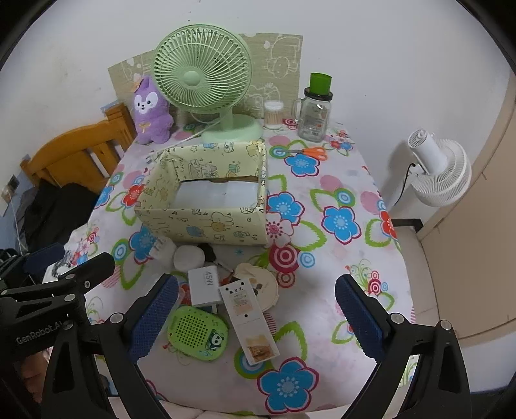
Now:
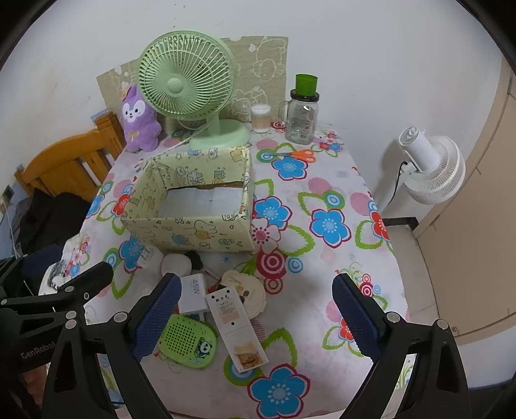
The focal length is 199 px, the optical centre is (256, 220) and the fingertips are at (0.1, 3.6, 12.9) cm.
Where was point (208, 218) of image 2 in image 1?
[226, 210]
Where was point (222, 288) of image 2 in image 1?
[235, 281]
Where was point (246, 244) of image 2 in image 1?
[261, 238]
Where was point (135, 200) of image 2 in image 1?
[149, 191]
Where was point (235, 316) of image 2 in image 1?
[248, 308]
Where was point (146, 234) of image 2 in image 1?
[159, 225]
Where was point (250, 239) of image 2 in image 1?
[265, 233]
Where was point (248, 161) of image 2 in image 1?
[264, 156]
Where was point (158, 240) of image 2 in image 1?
[171, 231]
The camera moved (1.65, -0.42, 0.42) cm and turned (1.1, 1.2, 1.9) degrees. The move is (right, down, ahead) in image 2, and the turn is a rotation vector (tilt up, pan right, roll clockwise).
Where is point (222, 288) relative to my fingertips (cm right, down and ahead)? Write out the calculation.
Same point in image 1: (235, 281)
Lens distortion: too large to triangulate
Depth by eye ≈ 25.8 cm
Right of the camera ≈ -4.7 cm
Down from the camera ≈ 9.3 cm
Offset = (right, down, depth) − fingertips = (-4.7, 9.3, 25.8) − (0.1, 3.6, 12.9) = (-4.8, 5.7, 12.9) cm
Would the fingertips close on that exact spot? no
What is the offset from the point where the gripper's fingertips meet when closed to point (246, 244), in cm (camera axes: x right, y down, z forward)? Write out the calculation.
Same point in image 1: (261, 238)
Lens distortion: small
With the camera's turn undone = (261, 238) rotated by (-1.1, -1.2, -1.9) degrees = (257, 242)
Shift in x = 257 − 246 = 11 px
Pixels from centre = 257 − 256 = 1 px
Depth = (focal length × move right − pixels from centre × move ahead) ÷ shift = (199 × 1.65 − 1 × 0.42) ÷ 11 = (328.35 − 0.42) ÷ 11 = 327.93 ÷ 11 = 29.8 cm
Right of the camera = (x − centre x) × depth ÷ focal length = (246 − 256) × 29.8 ÷ 199 = -1.5 cm
Down from the camera = (y − centre y) × depth ÷ focal length = (244 − 220) × 29.8 ÷ 199 = 3.6 cm
Offset = (right, down, depth) − fingertips = (-1.5, 3.6, 29.8) − (0.1, 3.6, 12.9) = (-1.6, 0.0, 16.9) cm
Would the fingertips close on that exact spot? no
